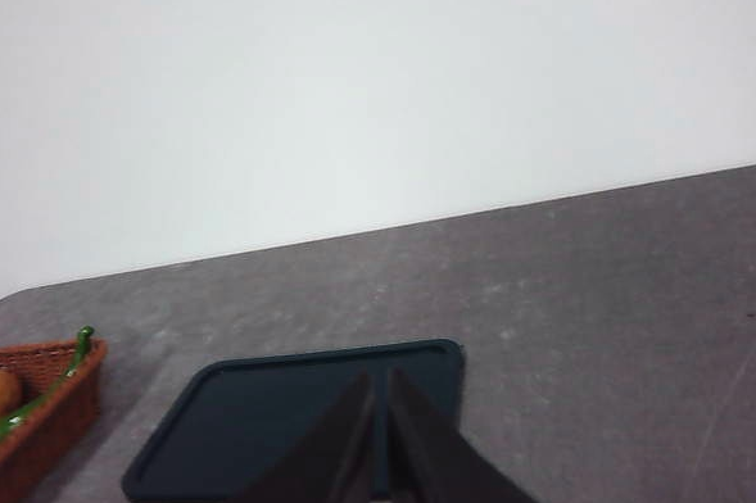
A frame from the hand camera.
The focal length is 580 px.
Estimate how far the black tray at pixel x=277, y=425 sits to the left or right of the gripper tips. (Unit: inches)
My estimate is 3.2 in to the left.

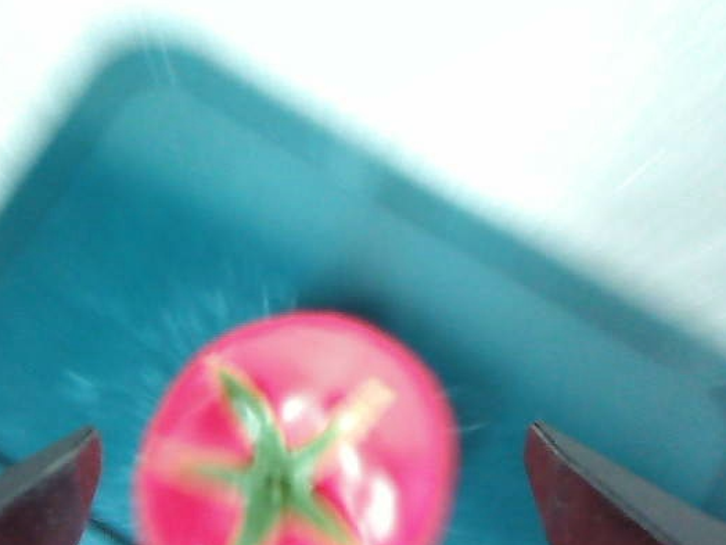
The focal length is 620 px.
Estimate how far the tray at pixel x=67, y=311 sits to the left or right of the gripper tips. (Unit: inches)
My estimate is 3.2 in to the left.

